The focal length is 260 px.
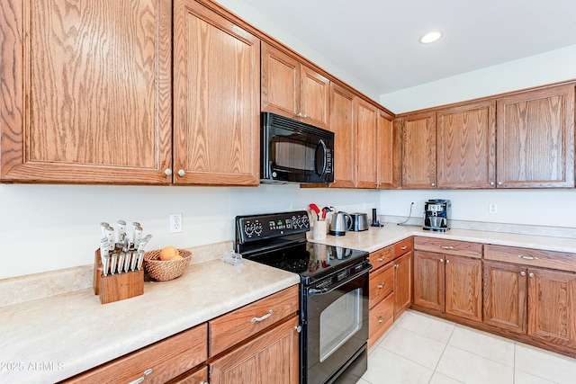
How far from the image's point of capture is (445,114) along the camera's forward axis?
2.73 metres

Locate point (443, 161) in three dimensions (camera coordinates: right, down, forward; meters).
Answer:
(1.67, -0.33, 2.76)

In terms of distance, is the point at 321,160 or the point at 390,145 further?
the point at 390,145

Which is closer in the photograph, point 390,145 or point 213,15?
point 213,15

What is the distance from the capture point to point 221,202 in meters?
1.71

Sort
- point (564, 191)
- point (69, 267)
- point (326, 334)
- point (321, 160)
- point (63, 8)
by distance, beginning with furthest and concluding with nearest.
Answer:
point (564, 191) > point (321, 160) > point (326, 334) > point (69, 267) > point (63, 8)

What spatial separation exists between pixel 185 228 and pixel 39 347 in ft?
2.76

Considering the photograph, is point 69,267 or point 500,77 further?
point 500,77

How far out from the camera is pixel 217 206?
1685 millimetres

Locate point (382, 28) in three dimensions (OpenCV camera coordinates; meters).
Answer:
(0.76, -1.31, 2.04)

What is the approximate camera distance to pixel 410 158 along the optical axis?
9.81 ft

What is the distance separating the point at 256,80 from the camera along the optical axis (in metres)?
1.47

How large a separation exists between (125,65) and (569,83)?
3.19 meters

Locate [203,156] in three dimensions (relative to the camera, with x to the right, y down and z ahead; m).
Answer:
(-0.41, -0.17, 1.25)

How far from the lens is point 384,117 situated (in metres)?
2.85

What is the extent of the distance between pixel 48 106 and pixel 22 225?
542 millimetres

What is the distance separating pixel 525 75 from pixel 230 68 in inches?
115

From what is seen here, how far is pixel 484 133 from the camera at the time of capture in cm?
250

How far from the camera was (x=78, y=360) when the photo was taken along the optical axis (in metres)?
0.68

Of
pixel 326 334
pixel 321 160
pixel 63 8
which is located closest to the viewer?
pixel 63 8

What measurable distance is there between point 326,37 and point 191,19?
1.38 m

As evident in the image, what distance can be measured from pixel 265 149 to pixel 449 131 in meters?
2.24

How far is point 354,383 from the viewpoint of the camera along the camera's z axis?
5.61 feet
